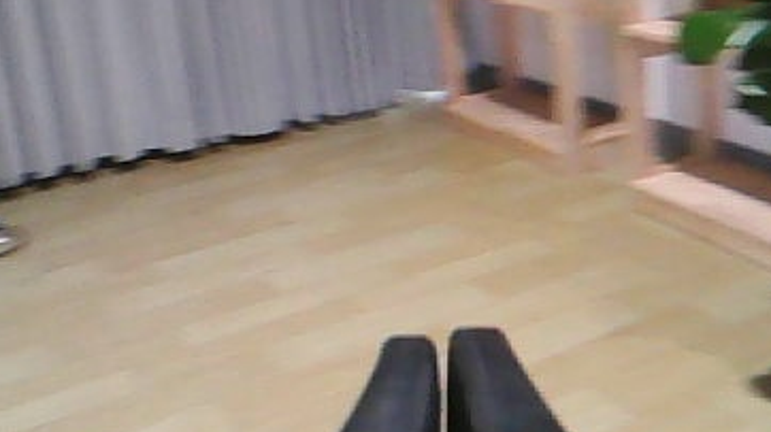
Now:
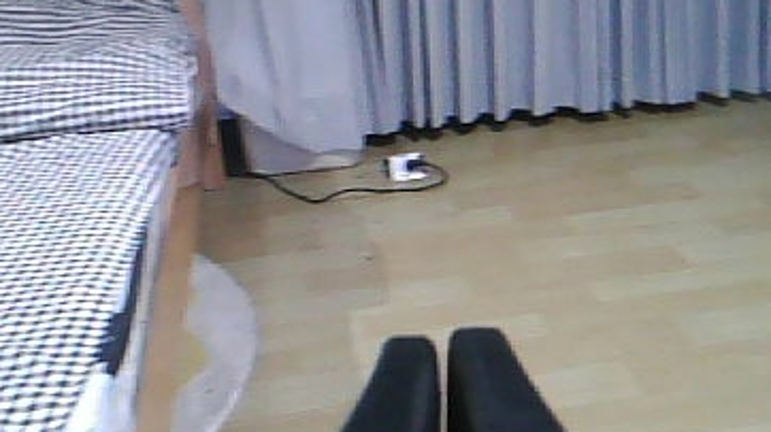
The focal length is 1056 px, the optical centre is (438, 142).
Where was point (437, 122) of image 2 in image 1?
[12, 181]
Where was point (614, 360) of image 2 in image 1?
[205, 402]
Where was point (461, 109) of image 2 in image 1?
[37, 164]
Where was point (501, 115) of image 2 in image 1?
[85, 166]
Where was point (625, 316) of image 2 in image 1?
[216, 355]
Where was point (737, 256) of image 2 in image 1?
[325, 276]
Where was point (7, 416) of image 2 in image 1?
out of view
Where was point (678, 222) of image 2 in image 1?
[269, 251]
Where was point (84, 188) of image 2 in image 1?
out of view
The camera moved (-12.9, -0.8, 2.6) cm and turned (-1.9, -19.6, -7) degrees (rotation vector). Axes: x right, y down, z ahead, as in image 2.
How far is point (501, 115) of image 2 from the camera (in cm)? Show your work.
Same point in image 1: (85, 166)
Lens distortion: small
With the camera's turn undone = (85, 166) rotated by (1.9, 19.6, 7) degrees = (460, 111)
Shift in x = 460 − 501 = -41 px
Pixels from centre = 460 − 438 = 22 px
Depth = (focal length × move right − pixels from centre × move ahead) / shift = (1056 × (-12.9) − 22 × 2.6) / (-41) = (-13622.4 − 57.2) / (-41) = -13679.6 / (-41) = 333.6 cm
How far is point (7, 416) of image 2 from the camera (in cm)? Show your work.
Same point in image 1: out of view, so can't triangulate
Depth by eye ≈ 103.4 cm
